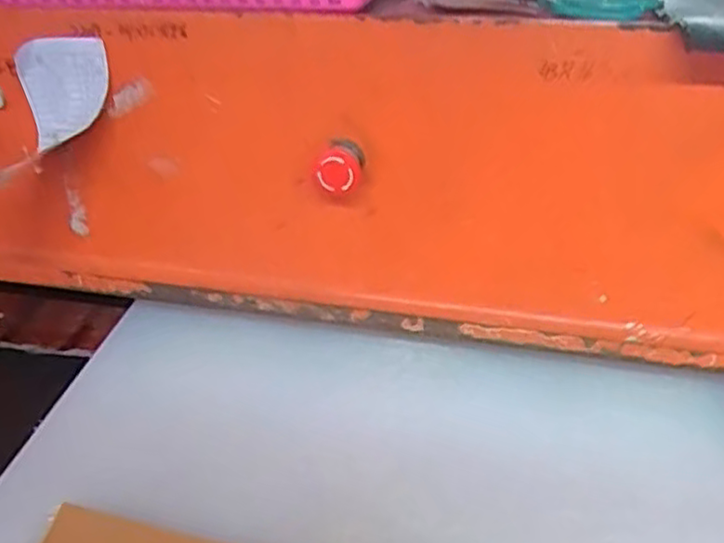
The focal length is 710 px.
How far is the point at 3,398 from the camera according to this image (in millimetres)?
676

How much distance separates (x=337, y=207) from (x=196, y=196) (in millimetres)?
154

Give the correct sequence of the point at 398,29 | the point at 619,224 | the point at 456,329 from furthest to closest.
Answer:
the point at 456,329
the point at 619,224
the point at 398,29

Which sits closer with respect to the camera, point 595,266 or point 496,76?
point 496,76

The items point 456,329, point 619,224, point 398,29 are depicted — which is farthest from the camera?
point 456,329

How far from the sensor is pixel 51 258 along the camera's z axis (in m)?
0.708

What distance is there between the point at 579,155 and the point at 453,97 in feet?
0.353

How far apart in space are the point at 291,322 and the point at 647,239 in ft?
1.011

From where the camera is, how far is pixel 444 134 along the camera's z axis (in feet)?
1.763

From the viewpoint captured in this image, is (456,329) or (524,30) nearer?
(524,30)

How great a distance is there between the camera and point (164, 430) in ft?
2.072

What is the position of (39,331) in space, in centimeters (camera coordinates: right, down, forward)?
(-35.9, 6.7, 78.9)

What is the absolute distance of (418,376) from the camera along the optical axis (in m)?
0.647

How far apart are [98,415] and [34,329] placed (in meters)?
0.219

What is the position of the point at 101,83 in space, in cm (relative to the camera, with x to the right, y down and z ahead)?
(-21.6, -15.6, 58.7)

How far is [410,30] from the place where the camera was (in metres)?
0.502

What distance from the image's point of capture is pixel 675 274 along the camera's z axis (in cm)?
55.7

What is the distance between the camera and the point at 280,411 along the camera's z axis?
643 mm

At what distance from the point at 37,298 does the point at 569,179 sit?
1.825ft

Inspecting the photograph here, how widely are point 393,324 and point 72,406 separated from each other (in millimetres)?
294

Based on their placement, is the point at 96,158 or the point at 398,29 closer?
the point at 398,29

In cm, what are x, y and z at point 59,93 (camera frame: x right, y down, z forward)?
(-23.9, -14.0, 55.7)

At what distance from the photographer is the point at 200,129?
2.014 feet
